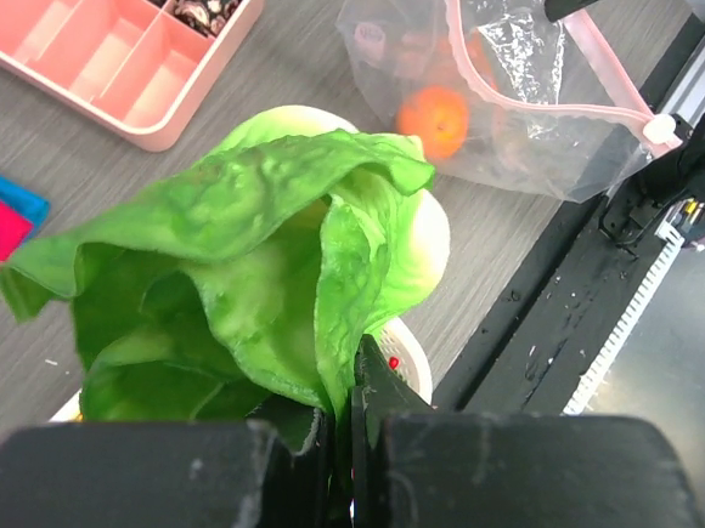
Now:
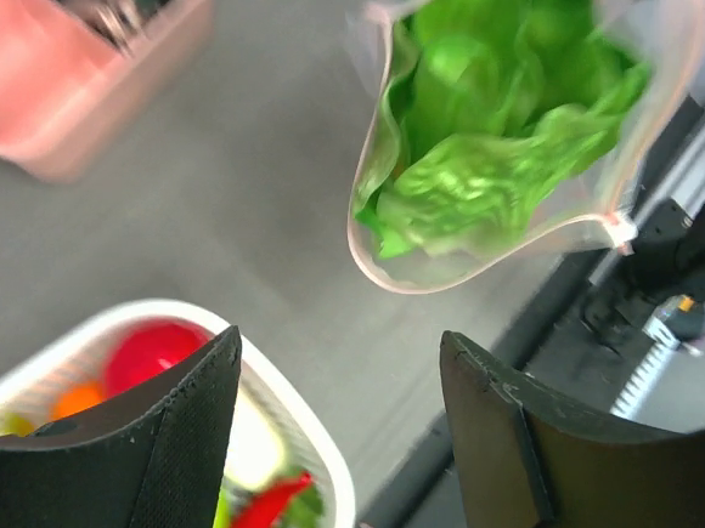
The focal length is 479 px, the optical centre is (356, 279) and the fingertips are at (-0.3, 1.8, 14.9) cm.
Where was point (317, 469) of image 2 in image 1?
[400, 356]
